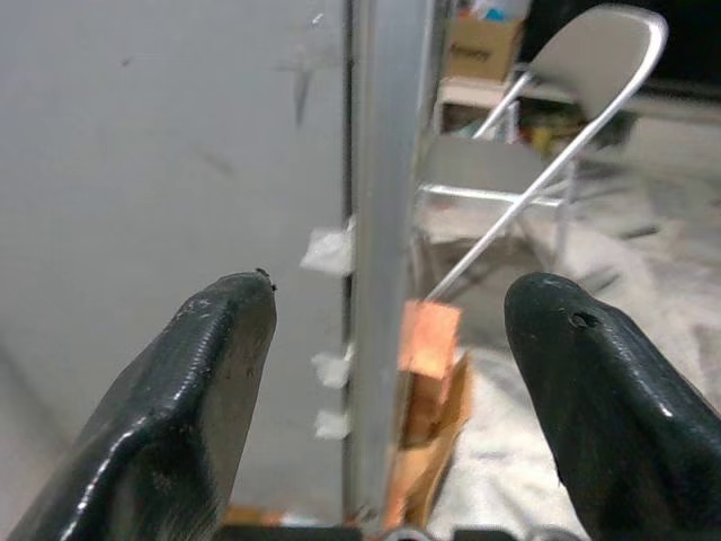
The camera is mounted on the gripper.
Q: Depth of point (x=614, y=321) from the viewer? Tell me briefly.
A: Depth: 72 millimetres.
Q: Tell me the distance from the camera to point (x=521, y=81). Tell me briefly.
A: Estimated at 1214 millimetres.
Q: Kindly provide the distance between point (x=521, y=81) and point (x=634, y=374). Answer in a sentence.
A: I'd say 1320 millimetres.
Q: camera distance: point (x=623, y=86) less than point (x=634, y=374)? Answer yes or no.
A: no
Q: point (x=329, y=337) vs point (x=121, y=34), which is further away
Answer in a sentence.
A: Point (x=329, y=337) is deeper.
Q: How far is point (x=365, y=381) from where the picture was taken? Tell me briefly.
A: Roughly 411 millimetres.
